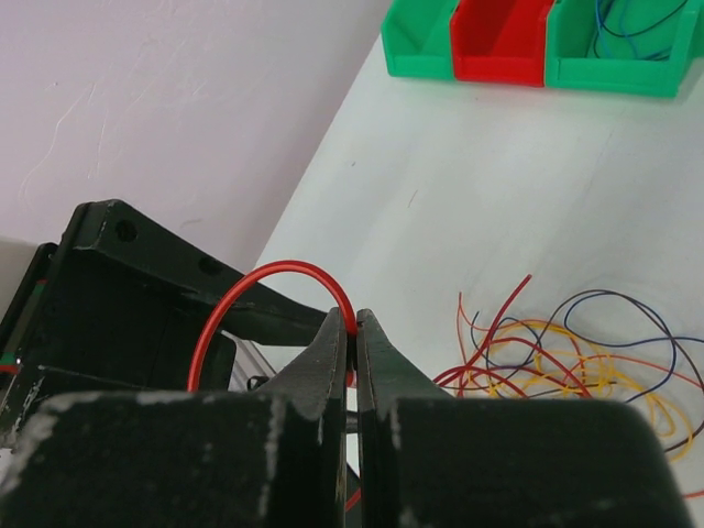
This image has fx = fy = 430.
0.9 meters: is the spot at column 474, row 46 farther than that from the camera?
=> no
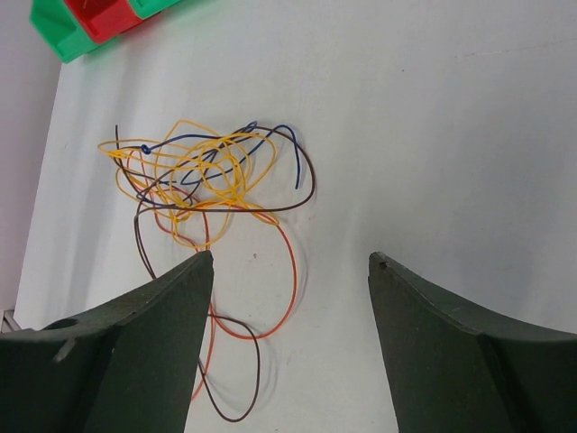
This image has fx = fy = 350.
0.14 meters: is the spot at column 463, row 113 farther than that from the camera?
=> yes
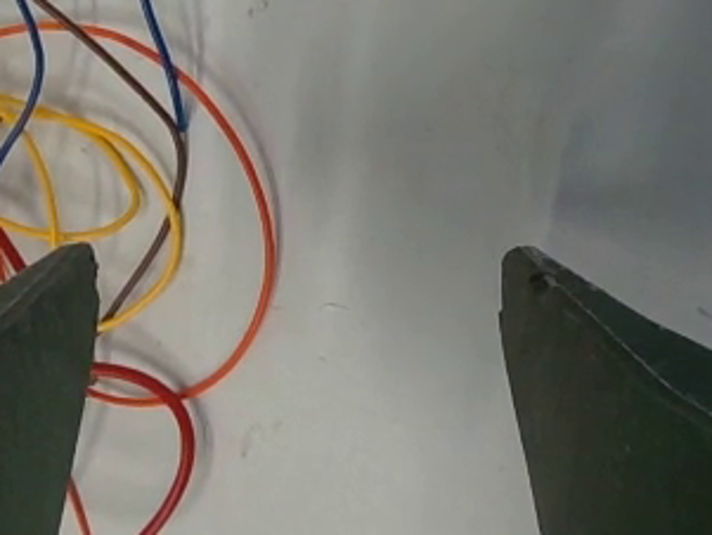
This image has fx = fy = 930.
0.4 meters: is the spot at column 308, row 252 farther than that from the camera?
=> no
